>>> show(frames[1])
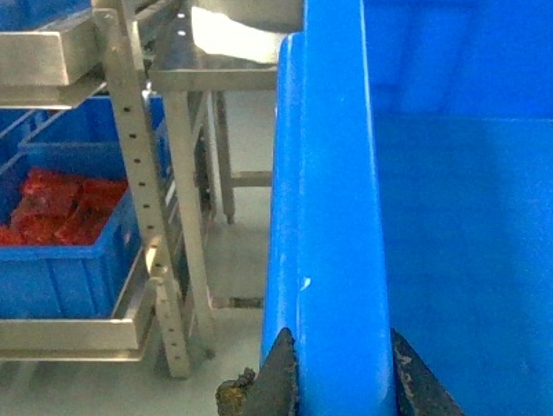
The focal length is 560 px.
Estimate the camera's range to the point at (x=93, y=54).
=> About 0.835 m.
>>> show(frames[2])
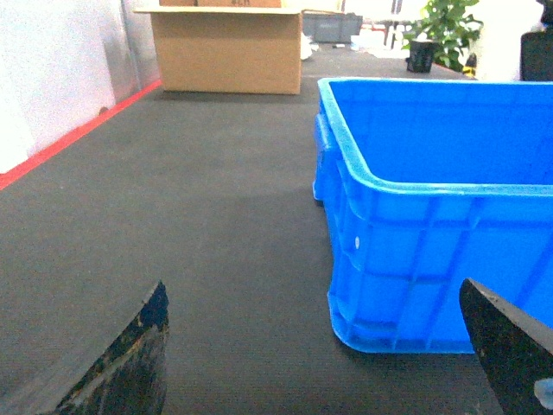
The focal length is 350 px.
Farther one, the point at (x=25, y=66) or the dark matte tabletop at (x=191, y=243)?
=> The point at (x=25, y=66).
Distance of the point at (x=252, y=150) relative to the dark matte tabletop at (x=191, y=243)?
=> About 0.330 m.
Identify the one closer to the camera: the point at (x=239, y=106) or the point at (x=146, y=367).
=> The point at (x=146, y=367).
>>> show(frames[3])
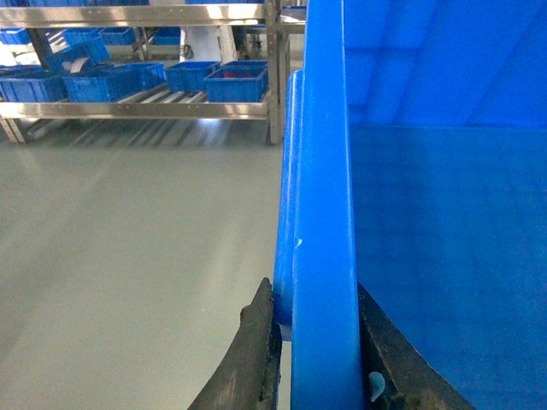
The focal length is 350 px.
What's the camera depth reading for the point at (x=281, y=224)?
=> About 0.097 m.
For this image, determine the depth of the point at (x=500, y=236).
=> About 0.258 m.
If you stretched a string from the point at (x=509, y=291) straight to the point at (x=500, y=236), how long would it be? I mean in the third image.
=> About 0.043 m.
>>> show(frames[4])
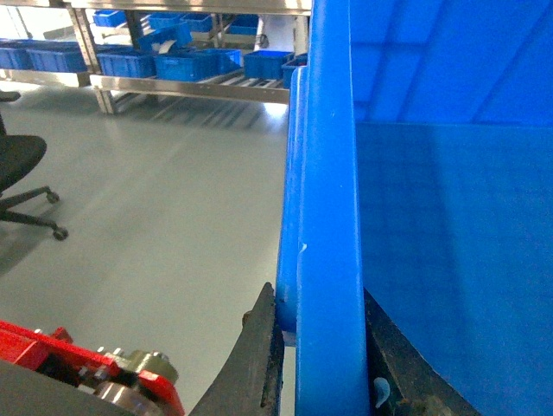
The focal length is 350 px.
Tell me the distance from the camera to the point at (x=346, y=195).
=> About 0.088 m.
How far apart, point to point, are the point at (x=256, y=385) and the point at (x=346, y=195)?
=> About 0.048 m.
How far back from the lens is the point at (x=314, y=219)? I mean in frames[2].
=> About 0.496 m.
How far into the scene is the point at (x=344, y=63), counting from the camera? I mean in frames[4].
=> About 0.118 m.
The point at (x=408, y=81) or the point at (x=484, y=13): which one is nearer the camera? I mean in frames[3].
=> The point at (x=484, y=13).
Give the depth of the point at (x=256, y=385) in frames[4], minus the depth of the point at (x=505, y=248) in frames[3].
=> -0.185 m.
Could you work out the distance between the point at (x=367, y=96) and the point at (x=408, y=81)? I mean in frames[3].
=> About 0.032 m.
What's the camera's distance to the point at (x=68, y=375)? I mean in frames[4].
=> About 0.407 m.
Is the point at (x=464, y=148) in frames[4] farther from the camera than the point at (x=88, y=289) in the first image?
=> No.
